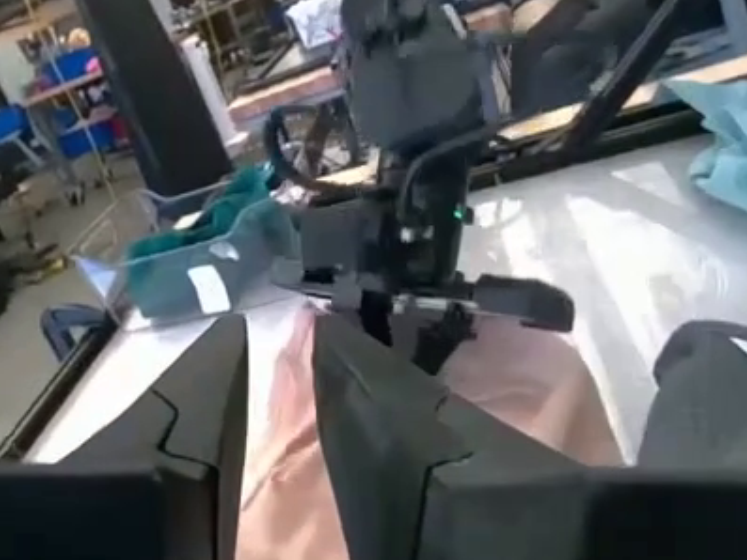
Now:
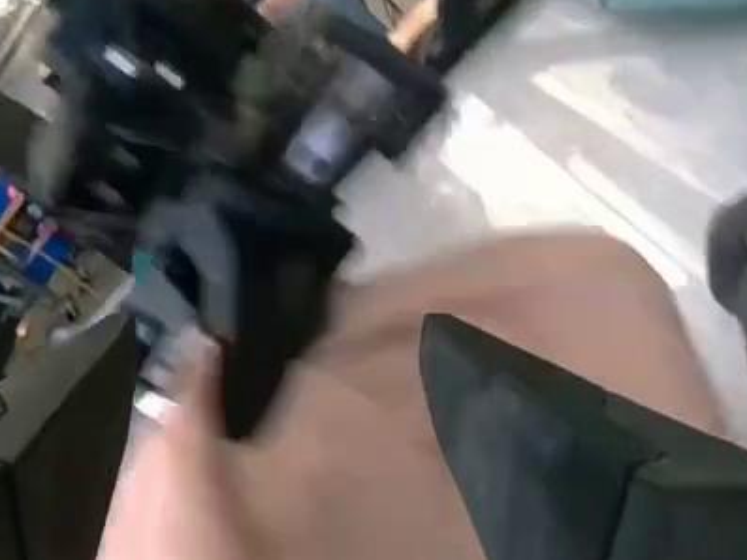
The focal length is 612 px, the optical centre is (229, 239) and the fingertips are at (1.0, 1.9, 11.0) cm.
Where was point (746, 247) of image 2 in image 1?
[691, 346]
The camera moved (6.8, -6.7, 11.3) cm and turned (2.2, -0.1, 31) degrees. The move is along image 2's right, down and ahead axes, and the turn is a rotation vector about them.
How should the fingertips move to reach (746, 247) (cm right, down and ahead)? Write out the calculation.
Same point in image 1: (691, 346)
Lens distortion: small
Corrected for the turn = (691, 346) rotated by (-2.2, 0.1, -31) degrees = (688, 115)
Shift in y = 115 − 247 = -132 px
Pixels from centre = 115 − 239 = -124 px
Depth = (focal length × move down − pixels from centre × move ahead) ÷ shift = (612 × (-6.7) − (-124) × 11.3) ÷ (-132) = (-4100.4 − (-1401.2)) ÷ (-132) = -2699.2 ÷ (-132) = 20.4 cm
Right of the camera ≈ 17.5 cm
Down from the camera ≈ 0.3 cm
Offset = (right, down, depth) − fingertips = (17.5, 0.3, 20.4) − (1.0, 1.9, 11.0) = (16.5, -1.6, 9.4) cm
If I closed now, would that point be between the fingertips? no
